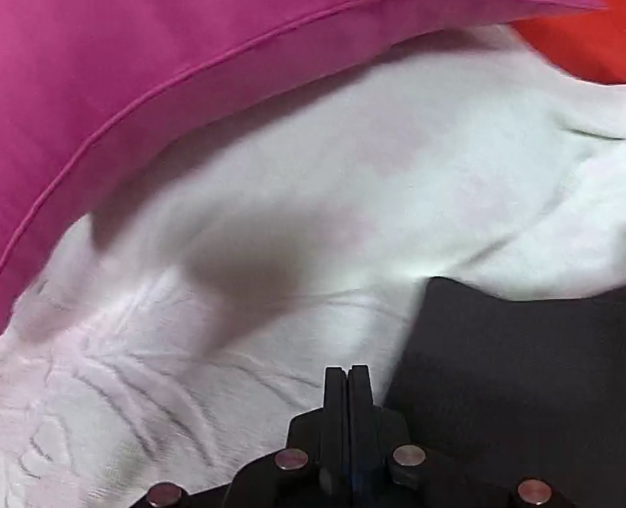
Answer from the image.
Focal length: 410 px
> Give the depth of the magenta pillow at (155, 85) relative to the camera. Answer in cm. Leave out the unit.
12.4
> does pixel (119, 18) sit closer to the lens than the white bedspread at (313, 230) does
yes
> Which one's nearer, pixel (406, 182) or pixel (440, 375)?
pixel (440, 375)
